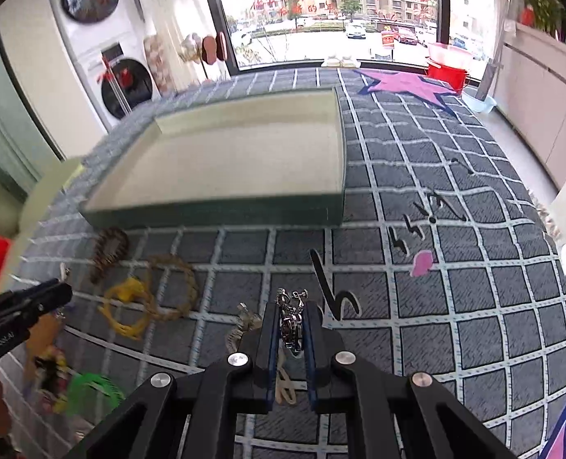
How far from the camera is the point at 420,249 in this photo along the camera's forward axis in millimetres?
166

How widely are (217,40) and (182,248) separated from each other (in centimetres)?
189.0

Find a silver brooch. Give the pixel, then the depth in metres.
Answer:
[242, 324], 0.155 metres

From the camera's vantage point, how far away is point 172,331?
158 mm

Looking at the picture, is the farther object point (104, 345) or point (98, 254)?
point (98, 254)

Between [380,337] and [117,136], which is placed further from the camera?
[117,136]

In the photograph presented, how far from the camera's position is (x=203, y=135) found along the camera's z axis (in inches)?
12.56

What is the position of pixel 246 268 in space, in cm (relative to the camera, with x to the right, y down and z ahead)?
(-2.7, 2.8, 18.1)

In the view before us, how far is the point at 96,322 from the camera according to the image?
0.170m

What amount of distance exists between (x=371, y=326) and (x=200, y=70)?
2162mm

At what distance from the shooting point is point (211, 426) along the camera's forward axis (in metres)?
0.043

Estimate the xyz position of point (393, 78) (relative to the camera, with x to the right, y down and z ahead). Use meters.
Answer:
(0.205, -0.292, 0.385)

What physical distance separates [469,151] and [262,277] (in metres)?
0.275

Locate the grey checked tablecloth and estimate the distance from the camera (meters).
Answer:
[459, 336], 0.121 meters

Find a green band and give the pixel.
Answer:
(90,390)

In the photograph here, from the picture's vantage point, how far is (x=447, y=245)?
0.163 m

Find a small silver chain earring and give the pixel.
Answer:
[291,324]

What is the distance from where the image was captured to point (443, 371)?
0.111 metres

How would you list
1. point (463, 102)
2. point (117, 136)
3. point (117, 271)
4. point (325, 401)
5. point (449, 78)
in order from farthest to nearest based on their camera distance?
1. point (449, 78)
2. point (117, 136)
3. point (463, 102)
4. point (117, 271)
5. point (325, 401)

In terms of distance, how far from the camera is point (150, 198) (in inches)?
10.03

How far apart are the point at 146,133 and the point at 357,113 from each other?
1.025 feet
